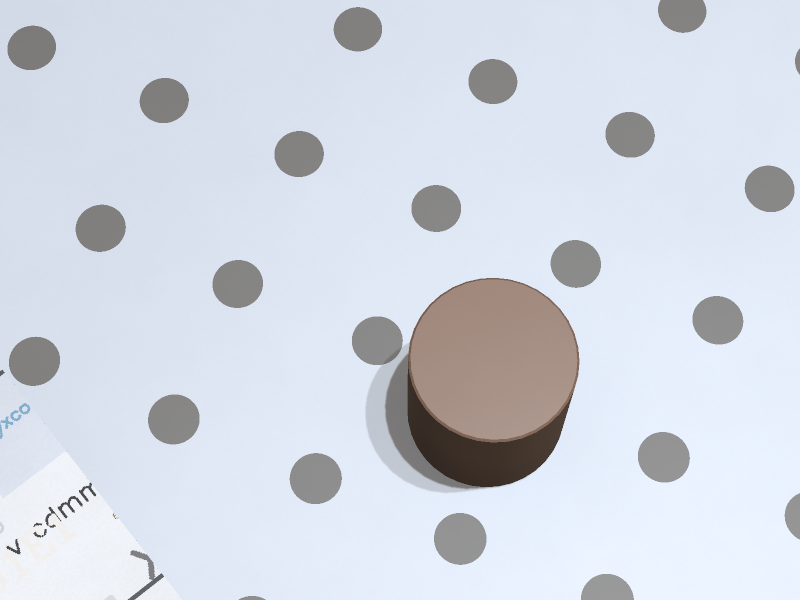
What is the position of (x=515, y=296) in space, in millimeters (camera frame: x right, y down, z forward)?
(32, -1, 581)

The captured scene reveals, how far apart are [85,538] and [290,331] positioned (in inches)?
3.48

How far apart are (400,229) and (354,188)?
0.02m

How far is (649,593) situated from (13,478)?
19.4 centimetres

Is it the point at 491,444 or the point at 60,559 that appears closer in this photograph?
the point at 491,444

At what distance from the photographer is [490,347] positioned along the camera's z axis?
22.70 inches

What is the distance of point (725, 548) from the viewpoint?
2.024ft

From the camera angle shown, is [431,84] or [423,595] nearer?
[423,595]

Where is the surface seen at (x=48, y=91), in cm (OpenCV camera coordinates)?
(-11.3, -6.7, 66.2)

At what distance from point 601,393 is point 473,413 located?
74 mm

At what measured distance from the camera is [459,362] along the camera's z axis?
1.887ft

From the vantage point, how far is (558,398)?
0.57m

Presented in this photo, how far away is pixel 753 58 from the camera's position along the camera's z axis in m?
0.67

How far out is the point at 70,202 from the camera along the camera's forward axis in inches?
25.61

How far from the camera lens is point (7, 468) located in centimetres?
62.4

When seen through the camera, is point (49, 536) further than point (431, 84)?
No

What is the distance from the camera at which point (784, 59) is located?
0.67m
